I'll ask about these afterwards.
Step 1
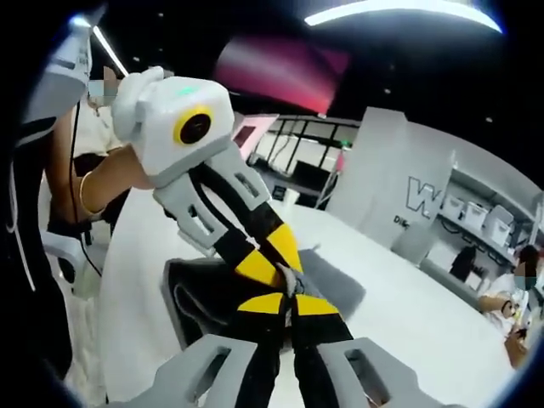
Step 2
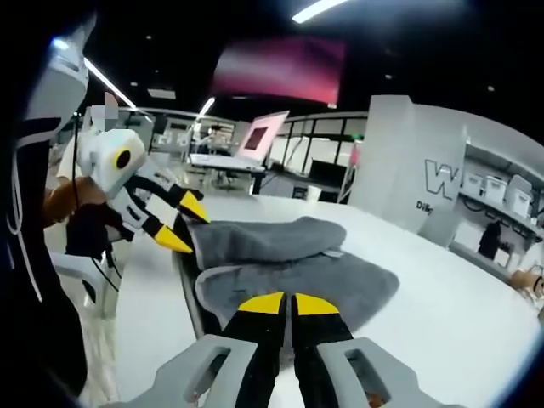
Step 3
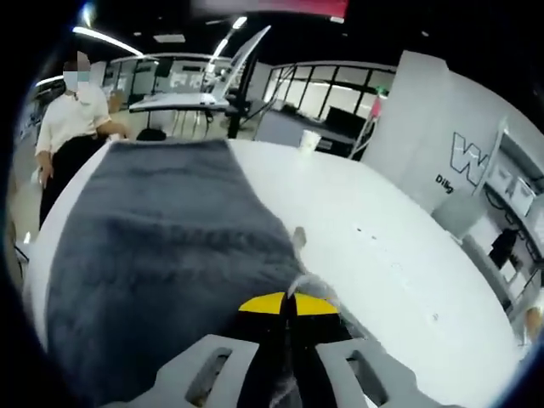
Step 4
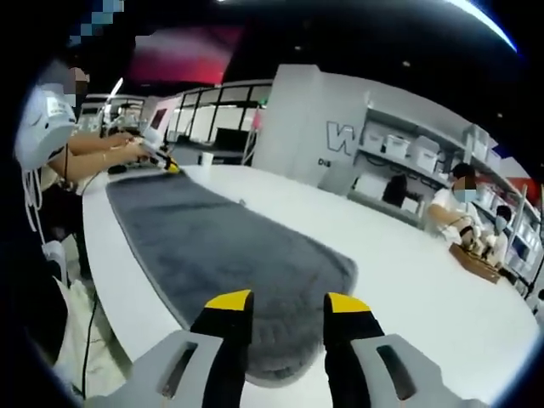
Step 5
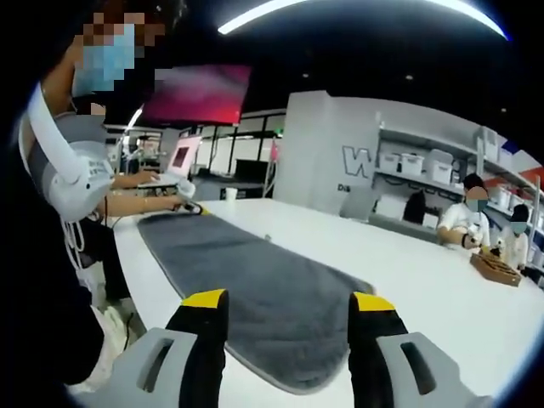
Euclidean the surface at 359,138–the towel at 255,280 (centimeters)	287.8
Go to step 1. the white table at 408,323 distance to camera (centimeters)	27.8
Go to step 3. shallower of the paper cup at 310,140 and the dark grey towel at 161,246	dark grey towel
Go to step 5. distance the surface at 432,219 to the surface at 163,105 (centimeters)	292.7
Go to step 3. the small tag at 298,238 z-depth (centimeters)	24.7
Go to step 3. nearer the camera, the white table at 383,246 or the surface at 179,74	white table at 383,246
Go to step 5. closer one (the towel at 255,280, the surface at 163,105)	towel at 255,280
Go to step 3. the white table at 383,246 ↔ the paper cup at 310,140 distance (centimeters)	46.4
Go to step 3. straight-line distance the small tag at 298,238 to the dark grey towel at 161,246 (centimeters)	17.5
